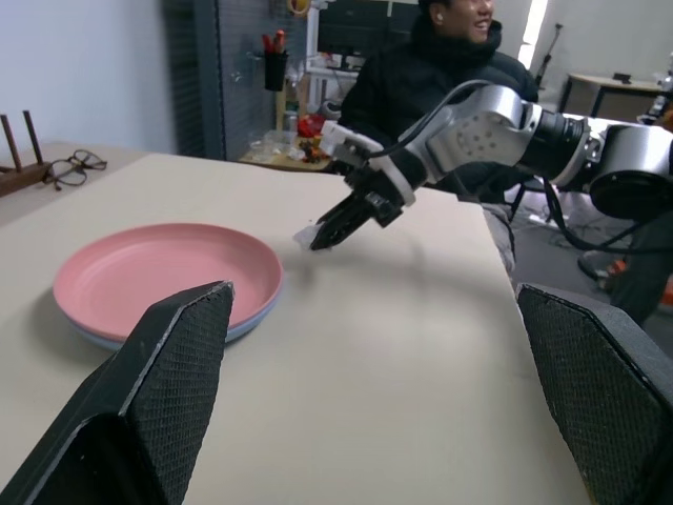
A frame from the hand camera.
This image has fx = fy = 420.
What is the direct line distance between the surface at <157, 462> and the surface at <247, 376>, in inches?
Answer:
9.8 in.
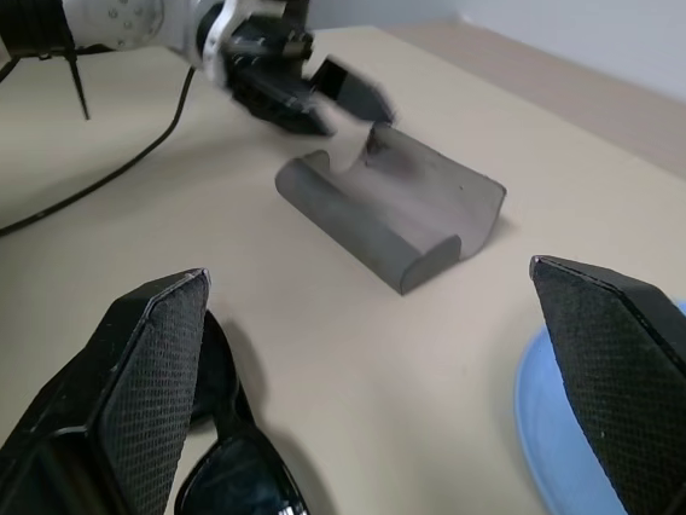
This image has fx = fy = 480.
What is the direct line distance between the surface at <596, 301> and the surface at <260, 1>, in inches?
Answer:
12.0 in.
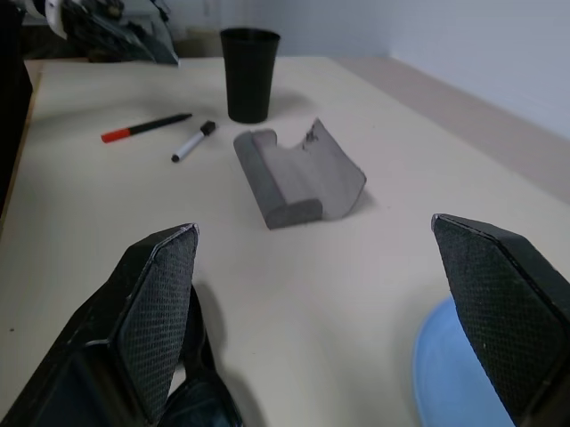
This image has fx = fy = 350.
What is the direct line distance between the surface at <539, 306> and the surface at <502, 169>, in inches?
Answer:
20.1 in.
